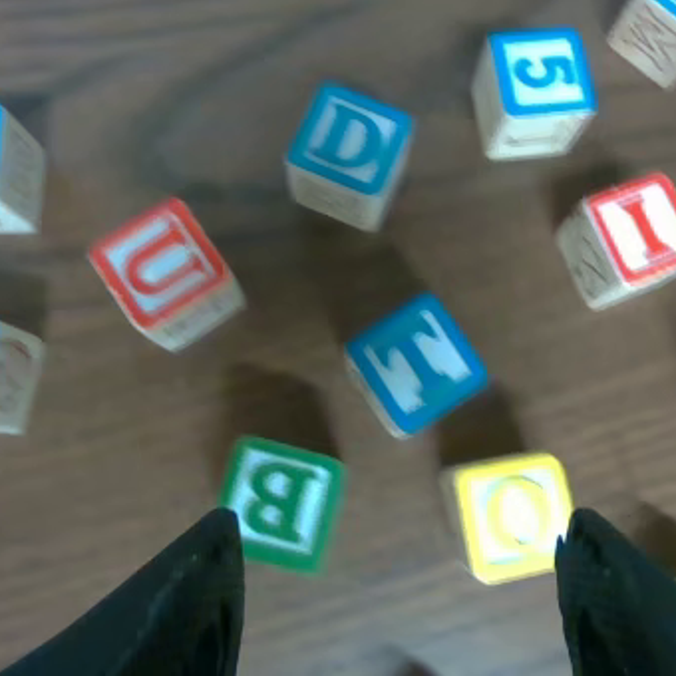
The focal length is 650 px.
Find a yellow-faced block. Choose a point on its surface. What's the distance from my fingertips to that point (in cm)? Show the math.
Where the fingertips would meet: pixel (390, 547), depth ≈ 9.5 cm
Yellow-faced block: pixel (507, 496), depth ≈ 17.1 cm
Forward = object depth - fingertip depth = 17.1 - 9.5 = 7.6 cm
Right of the fingertips ≈ 3.0 cm
Down from the fingertips ≈ 1.3 cm
Straight-line distance = sqrt(forward^2 + right^2 + down^2) = sqrt(7.6^2 + 3.0^2 + 1.3^2) = 8.3 cm
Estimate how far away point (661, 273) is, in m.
0.190
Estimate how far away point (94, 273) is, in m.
0.206
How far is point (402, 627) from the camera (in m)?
0.190
